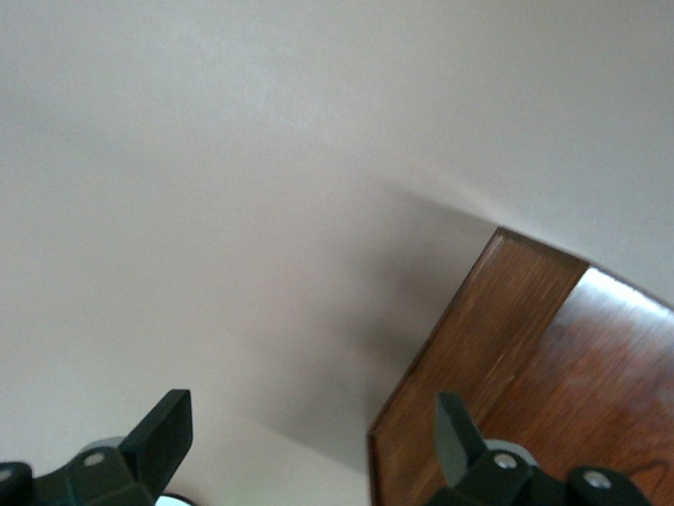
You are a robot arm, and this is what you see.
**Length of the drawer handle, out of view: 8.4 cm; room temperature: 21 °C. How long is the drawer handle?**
8.4 cm

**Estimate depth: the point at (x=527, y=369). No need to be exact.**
about 0.34m

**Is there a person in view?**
No, there is no person in view.

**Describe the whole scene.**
A polished, reddish-brown wooden object with an angled edge sits at the lower right against a plain pale surface, casting a soft shadow. Two black gripper fingers with metal screws reach in from the bottom corners. Most of the rest of the view is empty and off-white.

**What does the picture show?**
It shows a shiny brown wooden object against a pale surface, with black gripper fingers at the bottom of the view.

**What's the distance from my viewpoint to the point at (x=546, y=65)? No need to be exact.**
about 0.49m

